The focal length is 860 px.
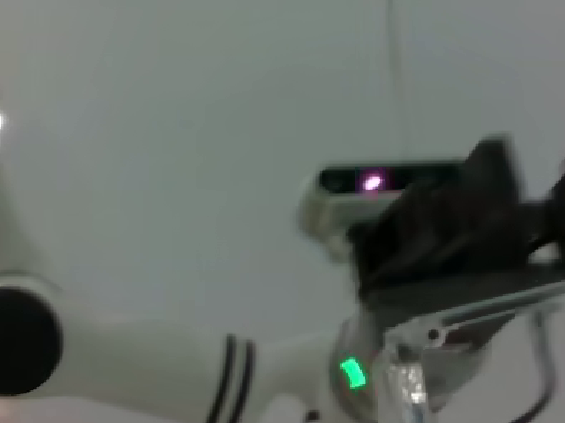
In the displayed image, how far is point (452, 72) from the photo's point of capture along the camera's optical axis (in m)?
0.779

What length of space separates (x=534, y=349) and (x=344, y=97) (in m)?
0.276

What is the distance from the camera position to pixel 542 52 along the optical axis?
781mm

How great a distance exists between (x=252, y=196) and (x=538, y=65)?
0.281 meters

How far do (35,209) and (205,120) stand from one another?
17.2 cm

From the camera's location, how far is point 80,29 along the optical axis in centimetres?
78.0

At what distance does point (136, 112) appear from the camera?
2.549 feet

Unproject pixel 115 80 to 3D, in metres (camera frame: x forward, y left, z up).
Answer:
(0.778, 0.152, 0.119)

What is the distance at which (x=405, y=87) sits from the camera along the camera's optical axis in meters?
0.778

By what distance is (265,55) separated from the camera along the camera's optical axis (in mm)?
779

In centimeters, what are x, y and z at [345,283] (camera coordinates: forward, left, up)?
(77.4, -5.6, -6.4)

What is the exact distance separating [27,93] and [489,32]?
420mm

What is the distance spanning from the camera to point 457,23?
780 mm

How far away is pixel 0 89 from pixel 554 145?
0.499 metres

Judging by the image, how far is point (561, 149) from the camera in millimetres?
779

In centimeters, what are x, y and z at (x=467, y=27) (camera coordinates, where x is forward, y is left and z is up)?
(78.0, -16.6, 16.5)

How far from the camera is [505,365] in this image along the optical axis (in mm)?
773

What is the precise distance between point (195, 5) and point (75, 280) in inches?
10.71
